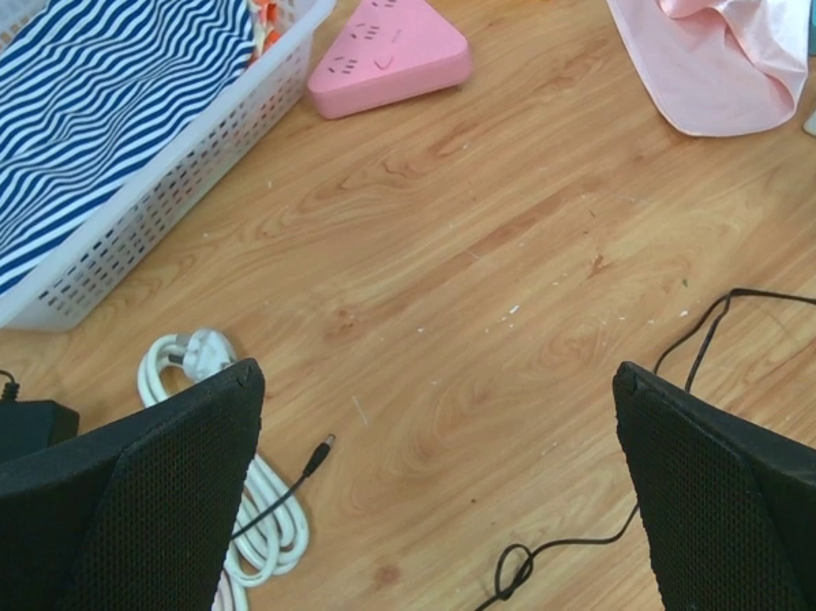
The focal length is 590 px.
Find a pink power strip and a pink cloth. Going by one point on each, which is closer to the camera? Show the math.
Pink power strip: at (396, 57), depth ~ 48.0 cm
Pink cloth: at (710, 11), depth ~ 53.9 cm
Comparison: 48.0 < 53.9
Closer: pink power strip
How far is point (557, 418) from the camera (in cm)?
40.2
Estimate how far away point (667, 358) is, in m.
0.420
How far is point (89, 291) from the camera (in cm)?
39.4
